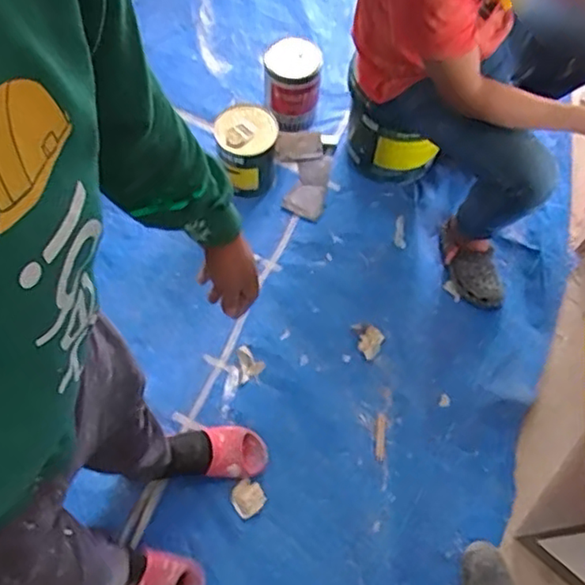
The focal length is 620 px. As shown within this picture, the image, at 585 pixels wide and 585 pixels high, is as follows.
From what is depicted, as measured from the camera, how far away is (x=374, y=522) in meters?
1.450

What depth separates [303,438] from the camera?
150.9 cm

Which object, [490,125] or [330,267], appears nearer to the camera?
[490,125]

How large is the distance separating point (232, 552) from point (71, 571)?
2.391 feet

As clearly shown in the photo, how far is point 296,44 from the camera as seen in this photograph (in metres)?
1.802

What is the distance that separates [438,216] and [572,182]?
0.442 m

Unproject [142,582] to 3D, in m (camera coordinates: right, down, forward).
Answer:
(-0.312, 0.604, 1.299)

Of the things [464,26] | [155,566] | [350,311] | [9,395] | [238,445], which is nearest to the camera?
[9,395]

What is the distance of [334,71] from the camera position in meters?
2.044

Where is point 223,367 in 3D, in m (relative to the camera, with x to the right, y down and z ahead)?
(-0.176, 0.192, 1.588)

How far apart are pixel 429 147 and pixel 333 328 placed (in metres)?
0.528

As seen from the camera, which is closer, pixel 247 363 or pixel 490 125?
pixel 490 125

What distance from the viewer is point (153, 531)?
1.410 m

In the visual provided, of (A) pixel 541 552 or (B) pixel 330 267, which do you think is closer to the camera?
(A) pixel 541 552

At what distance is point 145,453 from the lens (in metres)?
1.294

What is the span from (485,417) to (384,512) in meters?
0.341

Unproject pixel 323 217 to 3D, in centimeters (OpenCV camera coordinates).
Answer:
(9.0, -21.7, 179.1)

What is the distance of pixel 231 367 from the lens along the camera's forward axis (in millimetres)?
1589

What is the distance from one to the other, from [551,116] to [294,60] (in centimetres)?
83.2

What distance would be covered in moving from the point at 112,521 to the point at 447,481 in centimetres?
78.7

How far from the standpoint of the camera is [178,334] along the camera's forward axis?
63.68 inches

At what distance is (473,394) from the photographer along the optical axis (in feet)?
5.088

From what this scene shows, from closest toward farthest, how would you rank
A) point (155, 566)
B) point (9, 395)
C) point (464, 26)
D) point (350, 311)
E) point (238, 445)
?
point (9, 395) → point (464, 26) → point (155, 566) → point (238, 445) → point (350, 311)
